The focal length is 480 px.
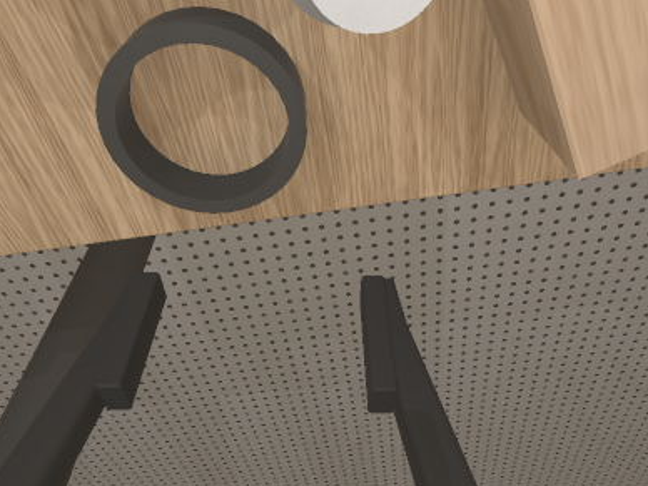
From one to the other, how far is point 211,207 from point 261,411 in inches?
55.38

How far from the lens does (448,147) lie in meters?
0.250

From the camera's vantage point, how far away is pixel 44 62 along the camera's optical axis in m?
0.211

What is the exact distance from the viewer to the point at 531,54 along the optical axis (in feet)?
0.555

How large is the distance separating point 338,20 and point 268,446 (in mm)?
1747

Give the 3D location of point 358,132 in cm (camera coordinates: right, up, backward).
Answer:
(1.7, 5.6, -24.1)

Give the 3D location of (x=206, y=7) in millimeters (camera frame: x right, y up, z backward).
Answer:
(-50, 100, -199)

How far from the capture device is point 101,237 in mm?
277

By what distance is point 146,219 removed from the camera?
10.62 inches

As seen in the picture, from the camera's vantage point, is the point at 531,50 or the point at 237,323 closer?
the point at 531,50

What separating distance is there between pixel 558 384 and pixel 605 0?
5.200ft

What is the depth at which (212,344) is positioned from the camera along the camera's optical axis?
1.302 metres

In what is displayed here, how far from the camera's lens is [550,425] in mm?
1659

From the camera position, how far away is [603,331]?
1.344 metres

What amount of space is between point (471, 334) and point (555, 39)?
1260mm
